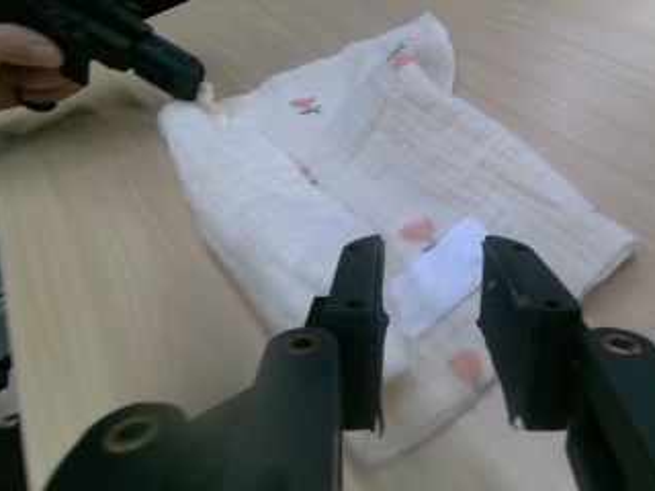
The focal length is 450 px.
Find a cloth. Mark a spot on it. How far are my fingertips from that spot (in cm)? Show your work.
Where the fingertips would meet: at (429, 271), depth: about 11.2 cm
Cloth: at (348, 154), depth: about 26.5 cm
Ahead = object depth - fingertip depth = 26.5 - 11.2 = 15.3 cm
Right of the fingertips: about -3.6 cm
Down from the fingertips: about -6.0 cm
Total distance = sqrt(ahead^2 + right^2 + down^2) = sqrt(15.3^2 + (-3.6)^2 + (-6.0)^2) = 16.8 cm
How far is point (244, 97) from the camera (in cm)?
32.6
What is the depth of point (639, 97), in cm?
25.5
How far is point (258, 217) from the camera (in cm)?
21.8
